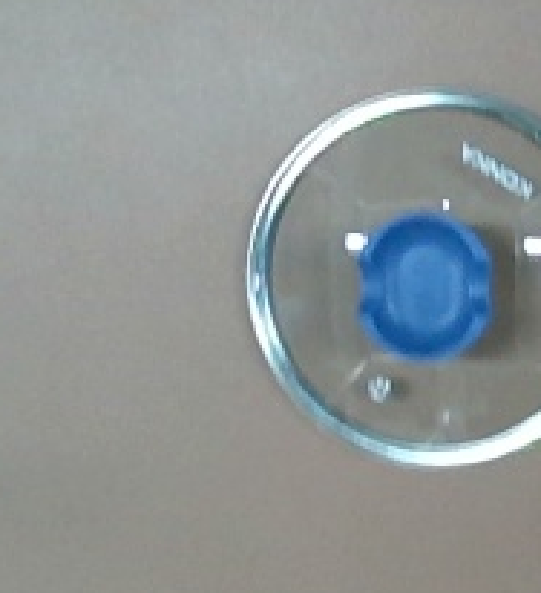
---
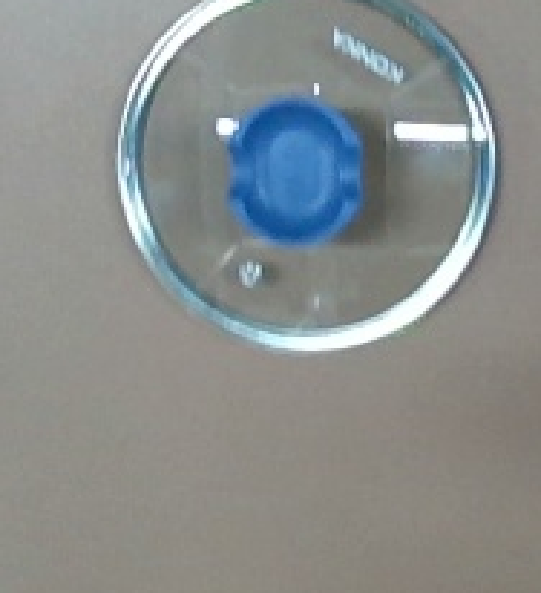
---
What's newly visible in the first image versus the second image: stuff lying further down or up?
up
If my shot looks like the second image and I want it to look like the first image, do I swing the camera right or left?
left
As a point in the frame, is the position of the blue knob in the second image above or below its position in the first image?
above
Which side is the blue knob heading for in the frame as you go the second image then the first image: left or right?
right
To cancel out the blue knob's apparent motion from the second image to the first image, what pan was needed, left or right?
right
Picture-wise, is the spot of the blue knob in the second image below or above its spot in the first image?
above
